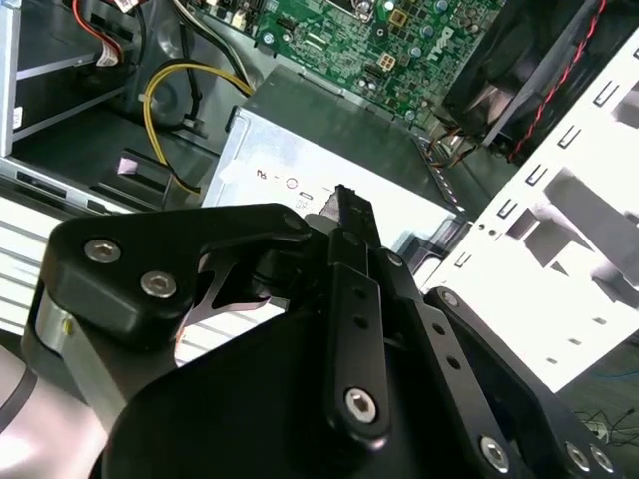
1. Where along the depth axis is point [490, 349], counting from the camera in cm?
10.5
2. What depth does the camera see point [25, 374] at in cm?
40.7
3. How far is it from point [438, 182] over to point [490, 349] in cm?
17.1
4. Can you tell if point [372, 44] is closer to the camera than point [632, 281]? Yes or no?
No.
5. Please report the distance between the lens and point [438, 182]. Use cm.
25.9
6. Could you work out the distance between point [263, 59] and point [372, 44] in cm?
9.1
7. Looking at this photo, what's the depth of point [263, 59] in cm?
32.8
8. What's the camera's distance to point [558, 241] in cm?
37.5
